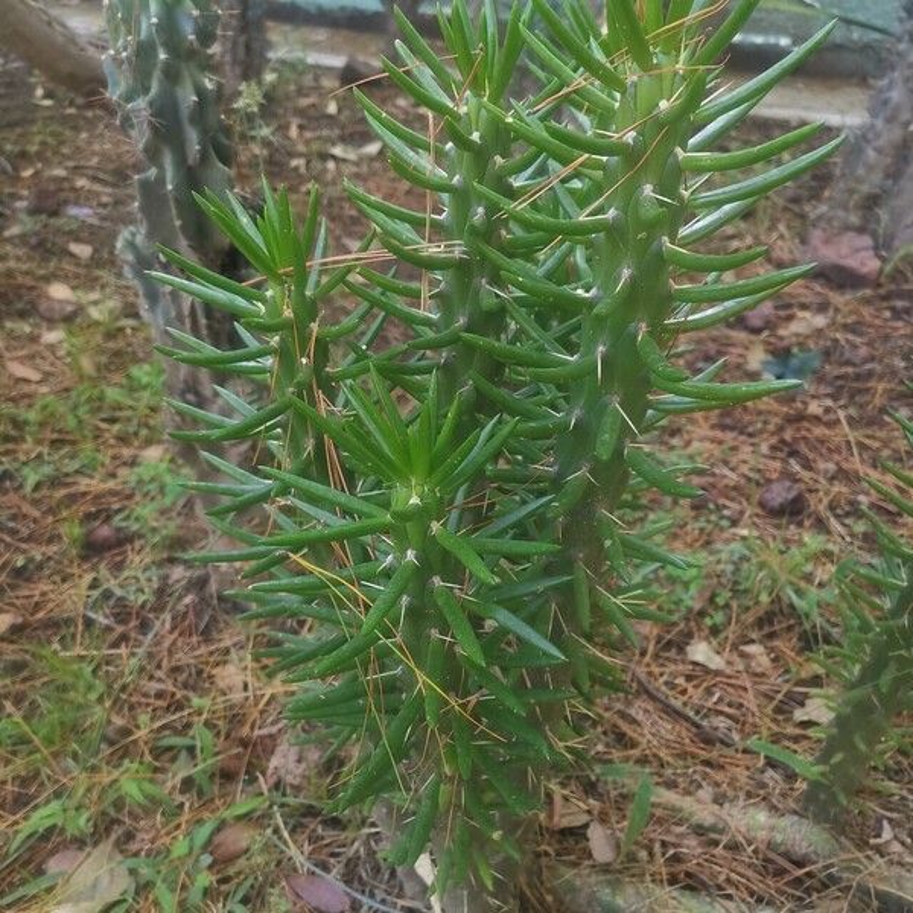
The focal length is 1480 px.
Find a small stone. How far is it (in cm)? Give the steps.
Position in the image: (845, 257)
Edge pixels: (808, 238), (878, 274)
Apparent span = sqrt((878 - 808)**2 + (274 - 238)**2) = 79 px
Real span ~ 12.0 cm
Depth = focal length * real span / apparent span = 1480 * 12.0 / 79 = 224.8 cm
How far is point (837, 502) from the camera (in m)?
1.93
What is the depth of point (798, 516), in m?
1.92
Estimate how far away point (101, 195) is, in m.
2.42
